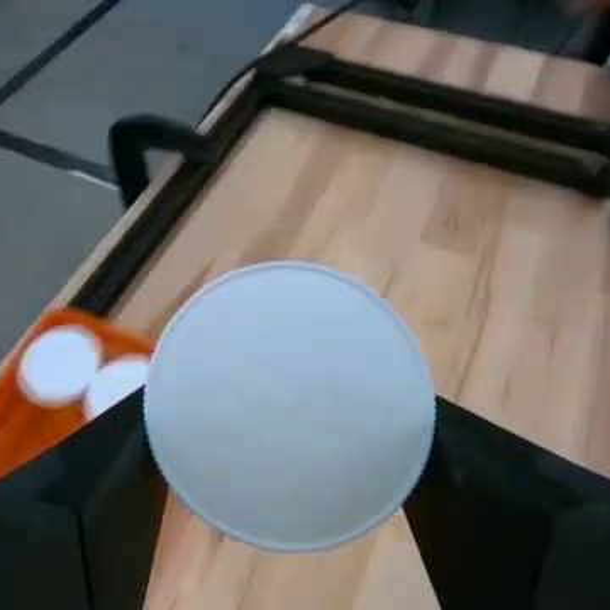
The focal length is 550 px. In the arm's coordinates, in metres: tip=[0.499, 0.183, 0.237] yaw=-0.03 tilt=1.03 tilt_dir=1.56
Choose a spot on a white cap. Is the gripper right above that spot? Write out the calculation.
White cap: pixel (288, 397)
Spot straight below the gripper: (285, 406)
Gap right in the picture: about -0.001 m
Gap up in the picture: about -0.013 m
Picture right, in the arm's axes = (cos(yaw), sin(yaw)) = (cos(-0.03), sin(-0.03)) = (1.000, -0.030)
Picture up, in the arm's axes = (-sin(yaw), cos(yaw)) = (0.030, 1.000)
Move = gap right * picture right + gap up * picture up = -0.001 * (1.000, -0.030) + (-0.013) * (0.030, 1.000) = (-0.001, -0.013) m
New position = tip + move = (0.499, 0.183) + (-0.001, -0.013) = (0.498, 0.170) m
Distance to move = sqrt((-0.001)^2 + (-0.013)^2) = 0.013 m
Lined up (within 0.02 m)? 0.013 < 0.02, so yes
